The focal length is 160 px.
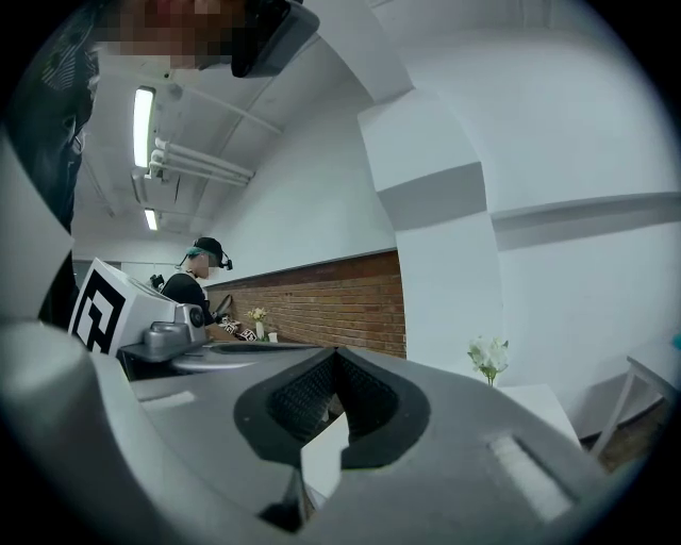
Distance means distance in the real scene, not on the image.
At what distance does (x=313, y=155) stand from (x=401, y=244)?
101.8 centimetres

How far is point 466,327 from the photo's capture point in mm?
503

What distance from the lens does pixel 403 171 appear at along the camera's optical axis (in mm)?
521

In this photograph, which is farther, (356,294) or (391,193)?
(356,294)

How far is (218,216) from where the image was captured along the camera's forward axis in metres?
2.692

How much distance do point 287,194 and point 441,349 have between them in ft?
4.877

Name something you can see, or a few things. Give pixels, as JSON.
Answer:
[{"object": "white flowers", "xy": [490, 353]}]

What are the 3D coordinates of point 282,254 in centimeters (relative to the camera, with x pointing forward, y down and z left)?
(128.9, -10.9, 46.2)

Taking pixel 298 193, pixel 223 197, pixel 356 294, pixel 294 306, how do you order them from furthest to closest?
pixel 223 197 → pixel 294 306 → pixel 298 193 → pixel 356 294

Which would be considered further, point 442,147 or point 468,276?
point 468,276

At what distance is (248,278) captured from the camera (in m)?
1.960

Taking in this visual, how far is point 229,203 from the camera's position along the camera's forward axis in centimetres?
228.9

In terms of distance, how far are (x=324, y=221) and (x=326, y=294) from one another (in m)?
0.520

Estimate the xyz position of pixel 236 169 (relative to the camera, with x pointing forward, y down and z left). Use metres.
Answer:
(1.621, -1.227, 1.265)

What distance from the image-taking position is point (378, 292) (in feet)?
3.070

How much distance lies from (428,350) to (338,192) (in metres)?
0.988

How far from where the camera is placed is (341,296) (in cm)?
109.6

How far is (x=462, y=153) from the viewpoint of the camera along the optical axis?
1.286 ft
